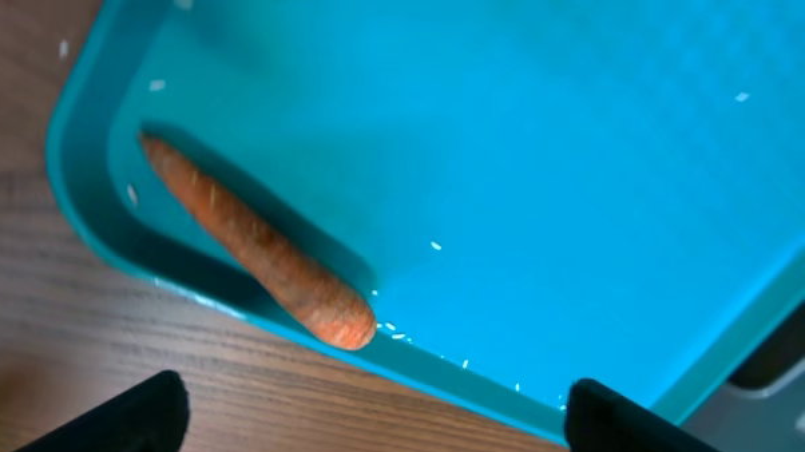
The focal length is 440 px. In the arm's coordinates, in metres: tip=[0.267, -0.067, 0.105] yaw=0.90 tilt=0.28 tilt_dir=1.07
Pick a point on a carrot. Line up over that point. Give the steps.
Carrot: pixel (250, 241)
Where the gripper would land: (308, 220)
Error right in the picture ≈ -0.025 m
Error up in the picture ≈ 0.001 m
Picture right, in the arm's axes = (cos(yaw), sin(yaw)) = (cos(0.90), sin(0.90)) = (0.622, 0.783)
Picture up, in the arm's axes = (-sin(yaw), cos(yaw)) = (-0.783, 0.622)
Move = error right × picture right + error up × picture up = -0.025 × (0.622, 0.783) + 0.001 × (-0.783, 0.622) = (-0.016, -0.019) m
Target = tip + move = (0.267, -0.067) + (-0.016, -0.019) = (0.251, -0.086) m
Length of the move = √((-0.016)² + (-0.019)²) = 0.025 m
Lined up to begin with (within 0.02 m)? 0.025 ≥ 0.02, so no
